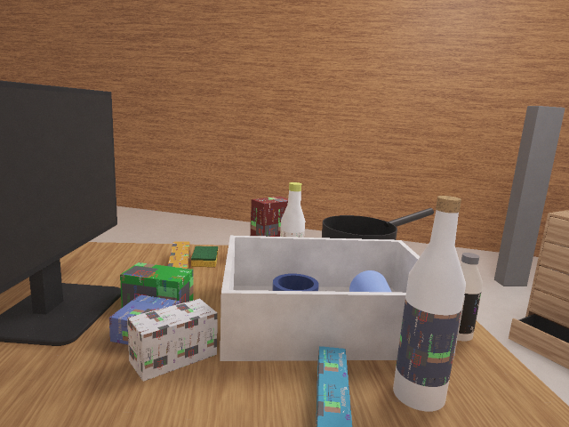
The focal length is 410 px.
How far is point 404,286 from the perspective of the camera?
903 millimetres

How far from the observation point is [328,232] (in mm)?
1056

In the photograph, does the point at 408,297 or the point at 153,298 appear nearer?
the point at 408,297

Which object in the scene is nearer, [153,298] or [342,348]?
[342,348]

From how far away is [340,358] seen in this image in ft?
2.061

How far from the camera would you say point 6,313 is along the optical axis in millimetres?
761

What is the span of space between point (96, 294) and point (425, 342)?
2.145 feet

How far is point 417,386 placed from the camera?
572 millimetres

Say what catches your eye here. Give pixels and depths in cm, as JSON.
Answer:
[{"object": "box", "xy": [156, 283], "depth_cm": 79.0}, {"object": "monitor", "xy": [11, 201], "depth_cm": 64.0}, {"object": "sponge", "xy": [204, 256], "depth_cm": 105.9}]

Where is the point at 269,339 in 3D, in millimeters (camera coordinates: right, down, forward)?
(-23, 205, 666)

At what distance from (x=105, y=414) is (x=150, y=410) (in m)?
0.057

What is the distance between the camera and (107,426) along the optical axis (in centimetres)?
52.3

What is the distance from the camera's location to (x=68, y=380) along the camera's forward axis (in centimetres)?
60.5

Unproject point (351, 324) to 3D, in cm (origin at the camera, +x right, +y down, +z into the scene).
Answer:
(11.1, 18.2, 67.1)

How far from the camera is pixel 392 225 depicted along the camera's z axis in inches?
44.10

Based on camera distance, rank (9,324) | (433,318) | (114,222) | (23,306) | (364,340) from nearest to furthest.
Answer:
(433,318) < (364,340) < (9,324) < (23,306) < (114,222)

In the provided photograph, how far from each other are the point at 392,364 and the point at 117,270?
2.217ft

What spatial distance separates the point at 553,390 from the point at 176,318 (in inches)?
74.58
